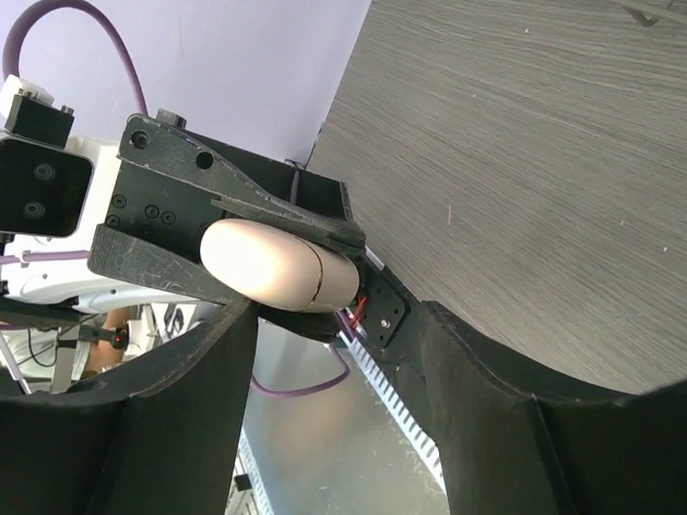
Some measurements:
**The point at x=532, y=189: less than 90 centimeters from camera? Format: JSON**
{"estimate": true}

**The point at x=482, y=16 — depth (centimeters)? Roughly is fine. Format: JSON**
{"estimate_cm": 44}

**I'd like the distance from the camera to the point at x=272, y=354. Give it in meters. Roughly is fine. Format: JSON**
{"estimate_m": 0.74}

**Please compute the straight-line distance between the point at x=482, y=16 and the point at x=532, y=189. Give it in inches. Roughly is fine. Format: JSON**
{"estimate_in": 8}

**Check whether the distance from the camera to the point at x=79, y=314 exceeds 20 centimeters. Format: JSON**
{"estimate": true}

